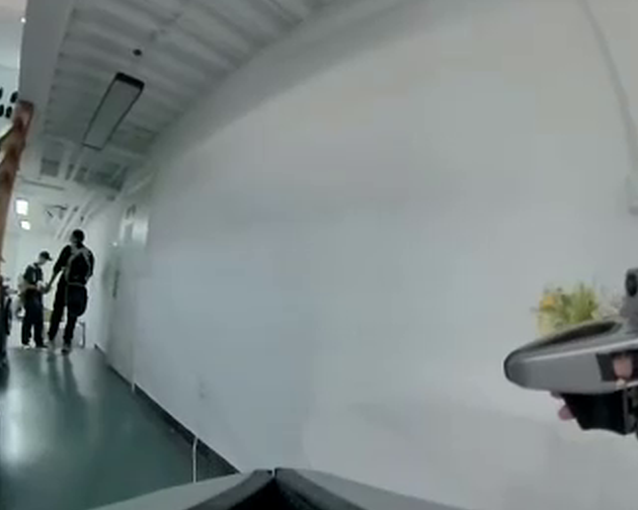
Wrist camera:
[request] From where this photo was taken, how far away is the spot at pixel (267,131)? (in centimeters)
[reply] Approximately 160.3 centimeters.
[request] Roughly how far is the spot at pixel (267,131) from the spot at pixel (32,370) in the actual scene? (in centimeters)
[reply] Around 307.8 centimeters, point to point.
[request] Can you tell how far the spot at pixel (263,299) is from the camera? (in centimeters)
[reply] Close to 134.2 centimeters.
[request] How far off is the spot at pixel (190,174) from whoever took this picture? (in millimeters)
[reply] 2114 millimeters.
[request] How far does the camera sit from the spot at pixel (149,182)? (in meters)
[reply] Maybe 2.732 meters.
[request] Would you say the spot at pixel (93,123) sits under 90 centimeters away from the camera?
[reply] No.
